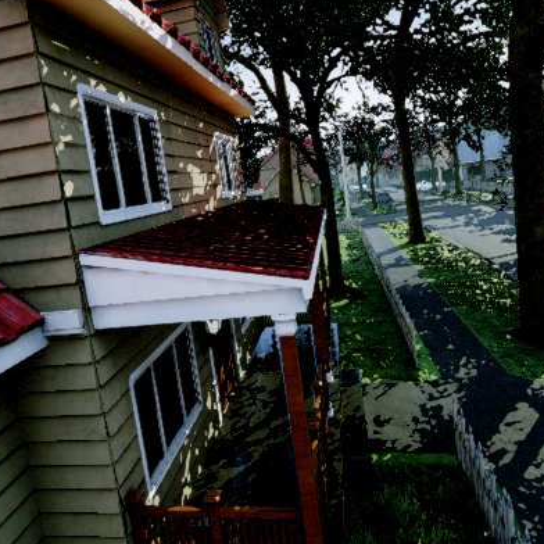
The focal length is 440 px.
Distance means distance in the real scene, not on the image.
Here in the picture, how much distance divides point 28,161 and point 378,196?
52.2 m

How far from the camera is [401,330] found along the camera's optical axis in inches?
464

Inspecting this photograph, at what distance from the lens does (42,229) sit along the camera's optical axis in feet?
12.6

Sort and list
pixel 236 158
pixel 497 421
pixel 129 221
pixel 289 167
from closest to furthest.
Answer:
pixel 129 221, pixel 497 421, pixel 236 158, pixel 289 167

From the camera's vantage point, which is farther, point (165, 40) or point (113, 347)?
point (165, 40)

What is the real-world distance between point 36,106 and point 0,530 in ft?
12.3

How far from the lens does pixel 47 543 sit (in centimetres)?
457

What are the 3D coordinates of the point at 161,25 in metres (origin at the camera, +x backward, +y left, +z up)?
(-5.55, 1.47, 3.27)

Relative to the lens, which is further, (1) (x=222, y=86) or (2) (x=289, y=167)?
(2) (x=289, y=167)

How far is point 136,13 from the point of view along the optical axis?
173 inches

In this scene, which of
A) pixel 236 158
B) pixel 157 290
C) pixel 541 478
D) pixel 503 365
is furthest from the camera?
pixel 236 158

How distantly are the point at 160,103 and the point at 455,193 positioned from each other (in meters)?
52.5

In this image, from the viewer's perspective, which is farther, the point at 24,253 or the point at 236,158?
the point at 236,158

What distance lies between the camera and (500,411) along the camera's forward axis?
8008 mm

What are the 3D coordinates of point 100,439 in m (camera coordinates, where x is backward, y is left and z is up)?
(-4.22, 1.61, -1.54)

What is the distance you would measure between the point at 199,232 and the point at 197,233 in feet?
0.71

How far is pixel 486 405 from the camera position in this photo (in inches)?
324

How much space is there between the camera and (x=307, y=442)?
4.03m

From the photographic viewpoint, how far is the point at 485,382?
356 inches

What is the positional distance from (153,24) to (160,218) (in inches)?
92.7

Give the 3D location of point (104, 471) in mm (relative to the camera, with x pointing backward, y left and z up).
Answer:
(-4300, 1596, -1860)

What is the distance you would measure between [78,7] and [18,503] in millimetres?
4624

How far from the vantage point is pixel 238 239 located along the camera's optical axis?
526cm
